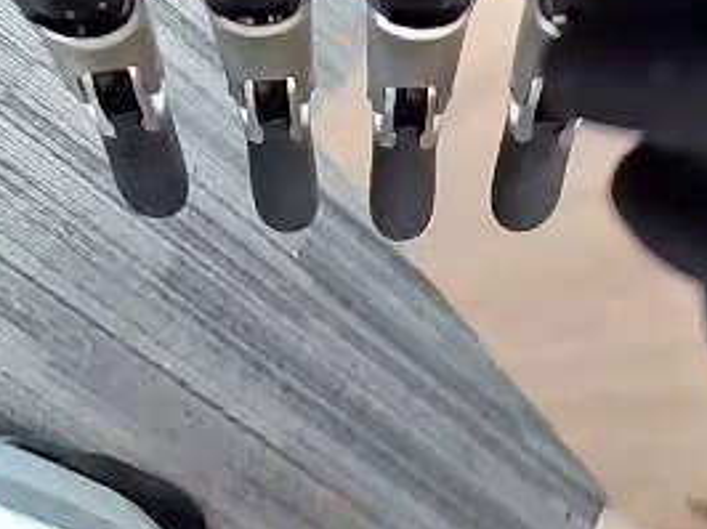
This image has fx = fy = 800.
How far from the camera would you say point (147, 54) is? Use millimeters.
Approximately 135 mm
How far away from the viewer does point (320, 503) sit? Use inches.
Approximately 23.7 in
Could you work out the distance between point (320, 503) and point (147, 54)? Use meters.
Approximately 0.515 m
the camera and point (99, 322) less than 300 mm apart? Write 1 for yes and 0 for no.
0
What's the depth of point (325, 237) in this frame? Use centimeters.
Approximately 64.8 cm
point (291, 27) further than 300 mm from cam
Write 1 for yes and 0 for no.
0
